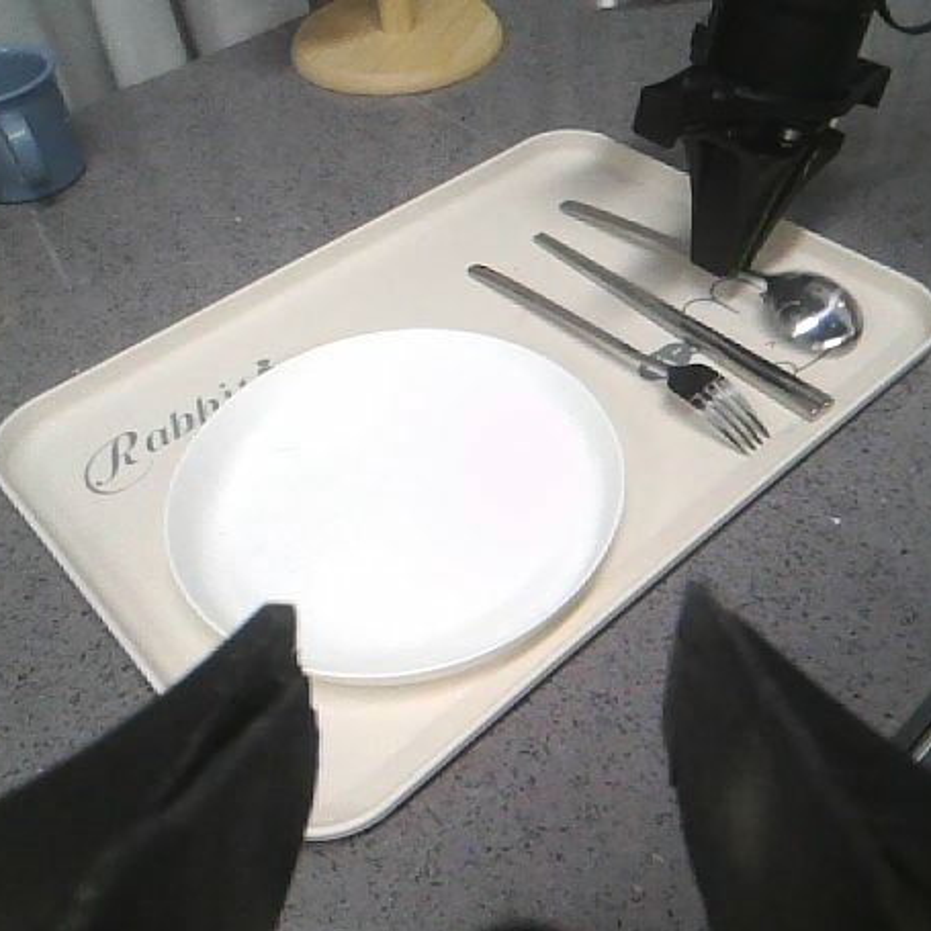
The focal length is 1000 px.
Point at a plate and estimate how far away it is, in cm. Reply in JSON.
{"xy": [393, 502], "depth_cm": 41.3}
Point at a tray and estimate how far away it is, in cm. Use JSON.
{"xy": [86, 522], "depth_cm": 42.1}
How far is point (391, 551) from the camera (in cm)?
39.6
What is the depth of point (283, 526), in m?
0.408
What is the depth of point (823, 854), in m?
0.079
